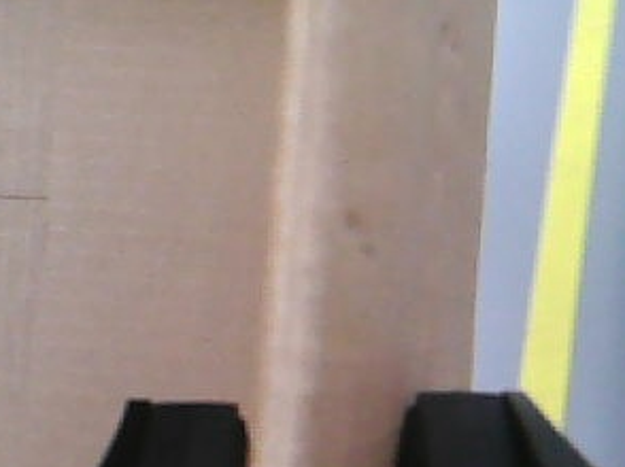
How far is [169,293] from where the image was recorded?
0.336 m

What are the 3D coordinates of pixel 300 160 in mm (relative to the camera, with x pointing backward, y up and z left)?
(-96, 7, 1)

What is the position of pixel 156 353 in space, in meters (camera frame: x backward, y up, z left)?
(-0.335, -0.038, 0.049)

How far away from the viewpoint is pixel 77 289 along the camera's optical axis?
34.5cm

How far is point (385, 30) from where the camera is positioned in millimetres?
104

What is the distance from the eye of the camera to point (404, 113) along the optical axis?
11.1cm

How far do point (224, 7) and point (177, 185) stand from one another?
0.190 feet

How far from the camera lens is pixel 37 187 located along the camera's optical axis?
1.151ft

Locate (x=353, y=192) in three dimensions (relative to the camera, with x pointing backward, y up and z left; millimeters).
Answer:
(-99, 4, -4)

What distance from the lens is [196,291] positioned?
1.090ft

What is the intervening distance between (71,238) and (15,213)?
0.87 inches

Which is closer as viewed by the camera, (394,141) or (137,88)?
(394,141)

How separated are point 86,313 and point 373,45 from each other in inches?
10.19

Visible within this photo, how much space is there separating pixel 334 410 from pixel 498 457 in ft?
0.057

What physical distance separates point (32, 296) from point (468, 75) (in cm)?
24.0

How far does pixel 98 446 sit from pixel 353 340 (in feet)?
0.834

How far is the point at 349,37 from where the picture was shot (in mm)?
97

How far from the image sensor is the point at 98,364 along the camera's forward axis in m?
0.342

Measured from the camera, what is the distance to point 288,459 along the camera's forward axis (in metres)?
0.090
